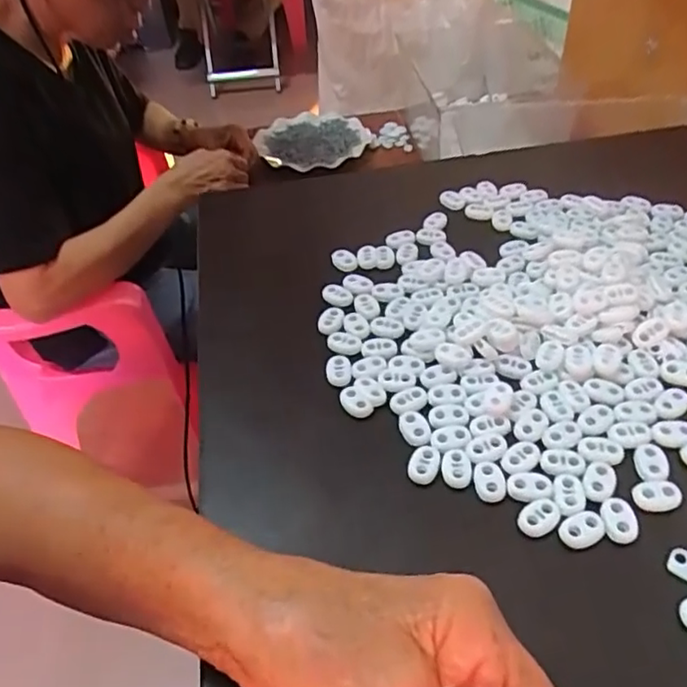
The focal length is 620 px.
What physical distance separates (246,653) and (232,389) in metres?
0.22

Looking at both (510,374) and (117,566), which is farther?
(510,374)

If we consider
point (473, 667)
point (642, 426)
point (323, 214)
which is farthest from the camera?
point (323, 214)

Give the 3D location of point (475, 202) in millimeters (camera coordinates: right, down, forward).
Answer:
(107, -114, 503)

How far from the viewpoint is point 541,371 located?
36.7 centimetres

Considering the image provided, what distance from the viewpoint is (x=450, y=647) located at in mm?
188

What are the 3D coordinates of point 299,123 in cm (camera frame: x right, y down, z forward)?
(-7.7, -38.4, 108.9)

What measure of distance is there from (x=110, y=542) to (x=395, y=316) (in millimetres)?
231

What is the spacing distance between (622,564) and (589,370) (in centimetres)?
11.5

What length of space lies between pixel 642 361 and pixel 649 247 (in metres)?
0.12

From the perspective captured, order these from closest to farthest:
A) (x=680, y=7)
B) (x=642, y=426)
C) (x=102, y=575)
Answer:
(x=102, y=575) → (x=642, y=426) → (x=680, y=7)

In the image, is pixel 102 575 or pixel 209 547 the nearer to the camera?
pixel 209 547

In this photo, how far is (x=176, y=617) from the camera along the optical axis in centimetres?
22.3

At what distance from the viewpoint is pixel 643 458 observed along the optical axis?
32.2 centimetres

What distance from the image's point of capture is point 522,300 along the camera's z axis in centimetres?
40.6

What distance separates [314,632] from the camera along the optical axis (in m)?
0.19

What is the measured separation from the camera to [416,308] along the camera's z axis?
0.42 metres

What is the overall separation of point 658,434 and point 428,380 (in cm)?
12.7

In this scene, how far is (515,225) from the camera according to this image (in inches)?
18.88

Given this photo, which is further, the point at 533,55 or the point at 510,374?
the point at 533,55

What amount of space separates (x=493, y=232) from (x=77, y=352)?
2.446 feet

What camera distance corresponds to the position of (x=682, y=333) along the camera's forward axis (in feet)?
1.25

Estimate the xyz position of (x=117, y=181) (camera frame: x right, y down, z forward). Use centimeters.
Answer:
(-31.4, -22.5, 86.7)
